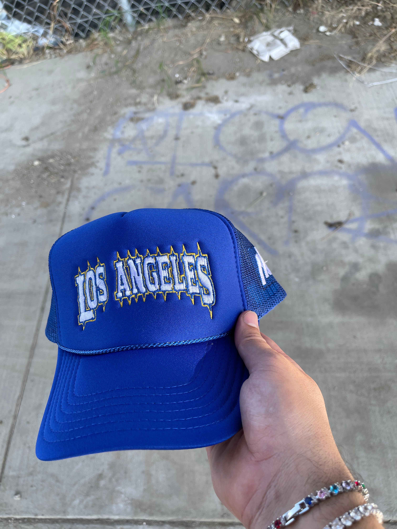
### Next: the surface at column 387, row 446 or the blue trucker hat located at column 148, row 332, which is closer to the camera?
The blue trucker hat located at column 148, row 332.

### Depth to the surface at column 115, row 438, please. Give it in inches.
Somewhere near 10.9 inches.

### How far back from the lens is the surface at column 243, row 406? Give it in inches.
Looks like 11.7 inches.

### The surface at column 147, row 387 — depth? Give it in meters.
Looks like 0.293 meters.

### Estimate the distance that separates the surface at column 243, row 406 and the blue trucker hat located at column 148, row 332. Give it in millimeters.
Looks like 98 millimeters.

